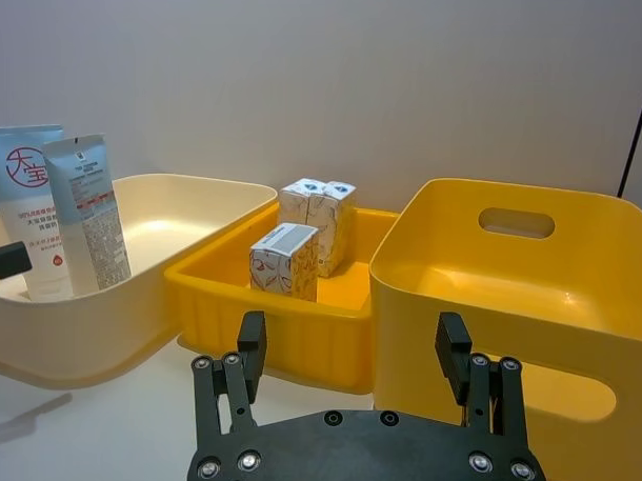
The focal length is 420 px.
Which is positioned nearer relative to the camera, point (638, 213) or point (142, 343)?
point (142, 343)

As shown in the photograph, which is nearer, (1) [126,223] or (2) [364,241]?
(2) [364,241]

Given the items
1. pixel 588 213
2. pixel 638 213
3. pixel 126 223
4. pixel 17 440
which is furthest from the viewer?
pixel 126 223

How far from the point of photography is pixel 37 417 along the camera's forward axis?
293mm

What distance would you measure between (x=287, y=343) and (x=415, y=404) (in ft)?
0.361

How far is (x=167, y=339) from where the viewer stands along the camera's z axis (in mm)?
374

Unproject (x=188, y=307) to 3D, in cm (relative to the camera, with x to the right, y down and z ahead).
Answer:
(-11.0, 5.6, 34.5)

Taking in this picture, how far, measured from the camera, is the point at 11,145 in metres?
0.382

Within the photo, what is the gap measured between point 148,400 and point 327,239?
240 millimetres

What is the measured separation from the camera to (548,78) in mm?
412

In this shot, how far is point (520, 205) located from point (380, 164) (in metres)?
0.168

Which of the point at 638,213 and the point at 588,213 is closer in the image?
the point at 638,213

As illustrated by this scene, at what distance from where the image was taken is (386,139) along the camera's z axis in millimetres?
496

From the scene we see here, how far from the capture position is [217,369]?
5.79 inches

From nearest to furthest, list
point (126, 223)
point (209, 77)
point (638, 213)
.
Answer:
point (638, 213), point (209, 77), point (126, 223)

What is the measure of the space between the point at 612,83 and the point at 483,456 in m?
0.426

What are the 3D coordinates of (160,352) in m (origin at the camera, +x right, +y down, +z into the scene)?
(-0.140, 0.098, 0.362)

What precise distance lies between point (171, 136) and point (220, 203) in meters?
0.125

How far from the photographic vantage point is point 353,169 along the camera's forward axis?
0.526 metres

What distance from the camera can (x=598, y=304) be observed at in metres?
0.423

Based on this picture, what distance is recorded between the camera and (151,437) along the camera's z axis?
28.1cm

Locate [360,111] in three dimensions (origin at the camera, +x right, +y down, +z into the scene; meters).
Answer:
(0.047, -0.155, 0.496)

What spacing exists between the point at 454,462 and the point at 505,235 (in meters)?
0.415
